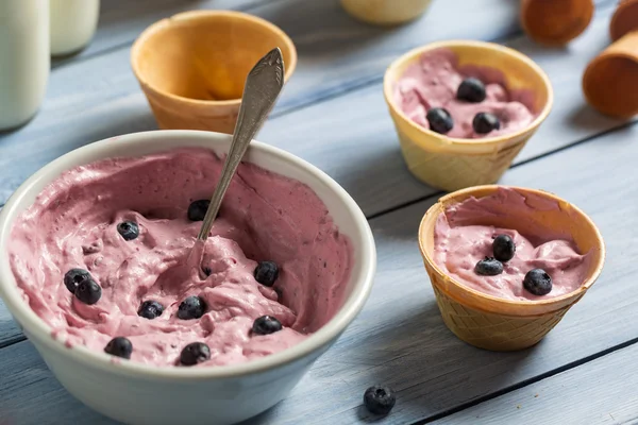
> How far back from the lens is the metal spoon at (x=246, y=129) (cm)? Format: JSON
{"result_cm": 62.8}
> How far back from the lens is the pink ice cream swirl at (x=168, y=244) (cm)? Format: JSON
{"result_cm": 62.8}
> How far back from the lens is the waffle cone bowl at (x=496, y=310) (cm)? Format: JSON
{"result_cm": 61.2}
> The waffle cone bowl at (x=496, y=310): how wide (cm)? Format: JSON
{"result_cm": 7.8}
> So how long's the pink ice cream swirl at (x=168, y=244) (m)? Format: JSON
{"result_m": 0.150}
